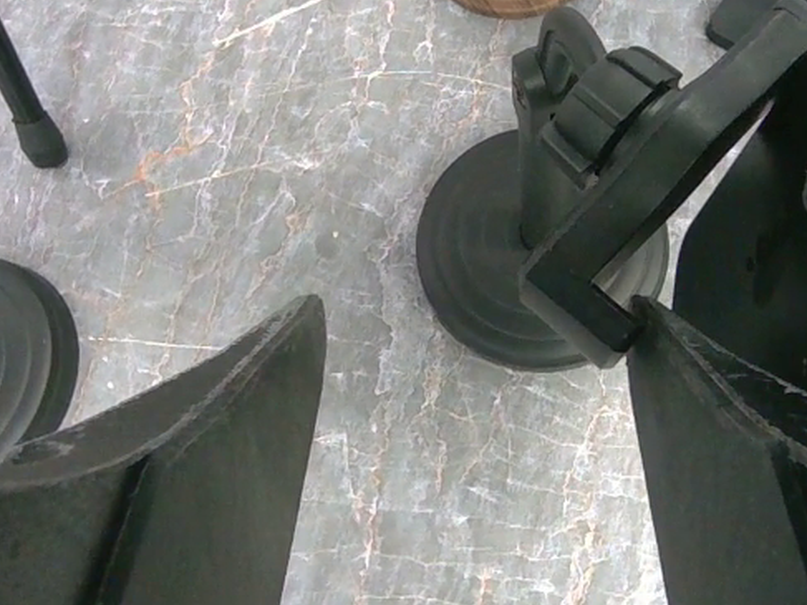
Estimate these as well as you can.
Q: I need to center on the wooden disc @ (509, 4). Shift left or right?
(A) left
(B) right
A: (B) right
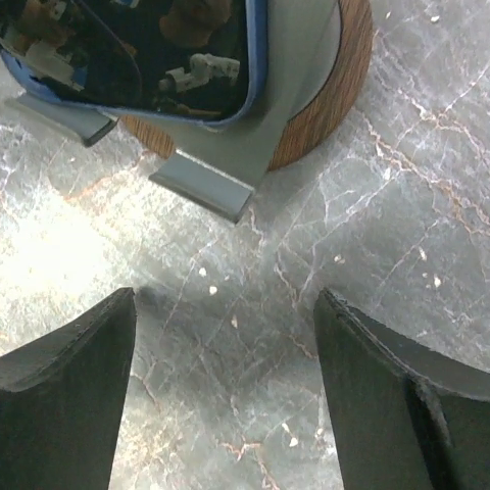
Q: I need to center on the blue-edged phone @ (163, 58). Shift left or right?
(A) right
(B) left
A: (B) left
